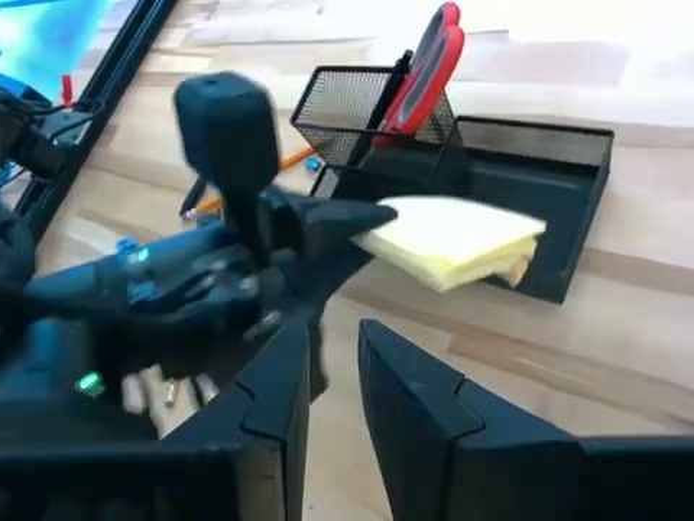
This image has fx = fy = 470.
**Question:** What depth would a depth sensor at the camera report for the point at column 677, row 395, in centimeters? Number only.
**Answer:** 29.2

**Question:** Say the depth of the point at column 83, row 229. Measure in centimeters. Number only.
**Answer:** 58.2

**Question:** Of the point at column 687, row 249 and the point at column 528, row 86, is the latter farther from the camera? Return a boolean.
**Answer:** True

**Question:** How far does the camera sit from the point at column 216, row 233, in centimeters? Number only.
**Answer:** 21.6

